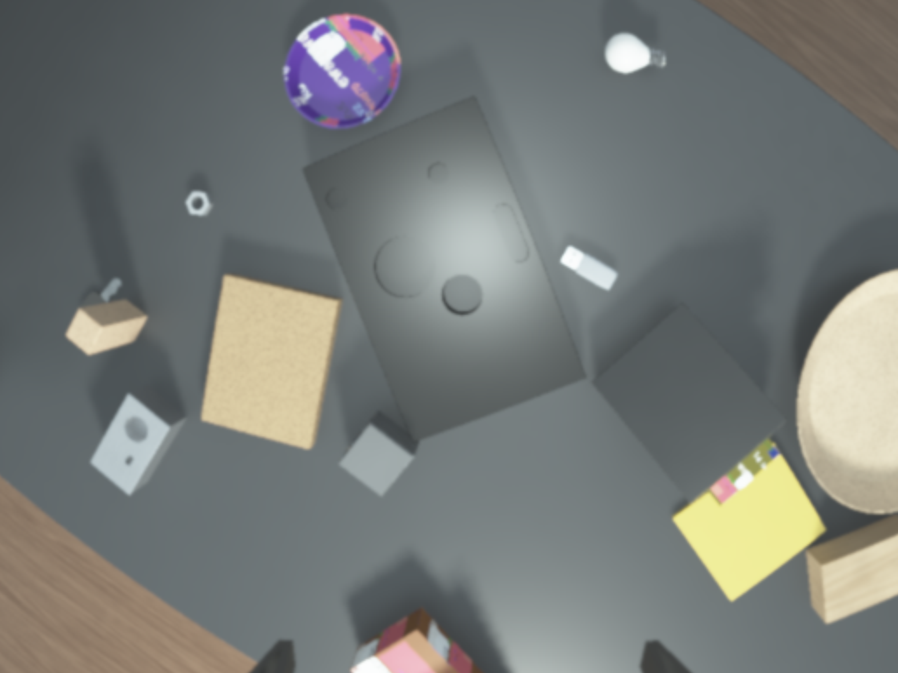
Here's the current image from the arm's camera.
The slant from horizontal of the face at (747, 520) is 0 deg.
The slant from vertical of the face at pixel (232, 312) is 90 deg.
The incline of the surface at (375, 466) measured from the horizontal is 0 deg.
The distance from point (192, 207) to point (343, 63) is 6.0 in.
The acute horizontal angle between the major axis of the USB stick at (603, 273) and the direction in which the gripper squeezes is 28 deg.
